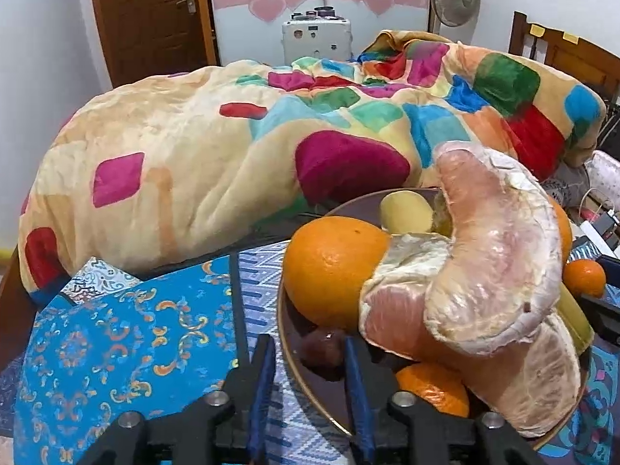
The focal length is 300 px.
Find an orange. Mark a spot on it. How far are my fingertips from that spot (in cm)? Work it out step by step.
Where the fingertips would meet: at (311, 345), depth ≈ 13.1 cm
Orange: at (333, 254), depth ≈ 12.7 cm
Ahead = object depth − fingertip depth = 12.7 − 13.1 = -0.4 cm
Right of the fingertips ≈ 1.0 cm
Down from the fingertips ≈ -4.1 cm
Straight-line distance = √(ahead² + right² + down²) = √((-0.4)² + 1.0² + (-4.1)²) = 4.2 cm
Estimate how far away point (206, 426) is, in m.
0.066
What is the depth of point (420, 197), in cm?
17.6
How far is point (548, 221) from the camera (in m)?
0.077
